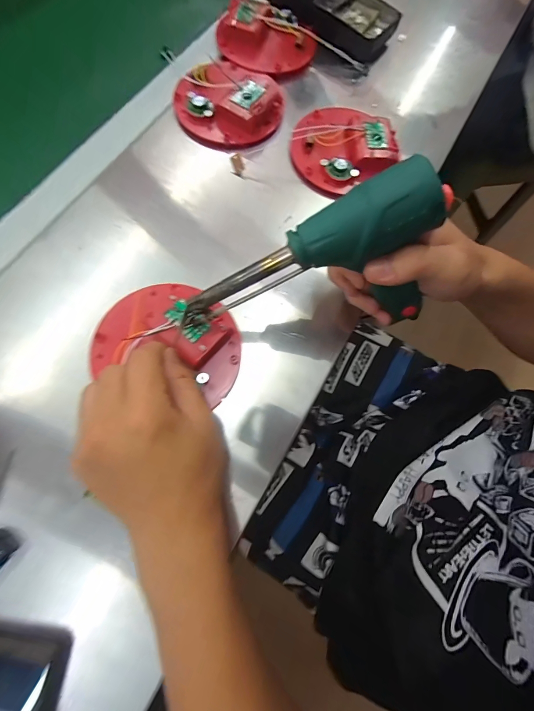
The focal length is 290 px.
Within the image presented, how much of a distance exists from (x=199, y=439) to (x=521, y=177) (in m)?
1.075

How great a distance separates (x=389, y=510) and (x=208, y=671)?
187 millimetres

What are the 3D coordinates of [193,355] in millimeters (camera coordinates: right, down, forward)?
(-59, 0, 236)

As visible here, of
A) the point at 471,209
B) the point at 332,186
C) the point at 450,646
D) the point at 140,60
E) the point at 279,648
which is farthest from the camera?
the point at 471,209

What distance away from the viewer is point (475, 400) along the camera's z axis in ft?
1.119

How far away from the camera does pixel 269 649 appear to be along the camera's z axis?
1.110 ft

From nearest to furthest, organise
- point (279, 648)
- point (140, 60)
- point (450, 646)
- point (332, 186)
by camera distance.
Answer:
point (450, 646) < point (332, 186) < point (279, 648) < point (140, 60)

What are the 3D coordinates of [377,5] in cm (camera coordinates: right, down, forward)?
(13.8, -44.0, 36.8)

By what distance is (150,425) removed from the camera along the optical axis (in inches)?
6.39

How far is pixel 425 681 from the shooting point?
21.6cm

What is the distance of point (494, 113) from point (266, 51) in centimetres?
54.4

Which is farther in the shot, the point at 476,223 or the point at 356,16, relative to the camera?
the point at 476,223

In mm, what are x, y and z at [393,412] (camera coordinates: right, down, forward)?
(159, 72, 366)

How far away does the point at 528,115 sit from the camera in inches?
24.18

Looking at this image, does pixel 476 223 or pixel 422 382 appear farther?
pixel 476 223

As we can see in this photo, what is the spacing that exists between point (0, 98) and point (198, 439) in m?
0.776

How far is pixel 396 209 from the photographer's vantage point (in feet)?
0.528

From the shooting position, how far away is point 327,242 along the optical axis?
6.92 inches

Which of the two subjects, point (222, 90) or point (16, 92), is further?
point (16, 92)

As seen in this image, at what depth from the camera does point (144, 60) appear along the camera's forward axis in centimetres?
52.8

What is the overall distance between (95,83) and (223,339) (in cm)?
66.0

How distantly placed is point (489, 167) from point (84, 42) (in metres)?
0.909

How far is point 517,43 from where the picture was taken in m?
0.593
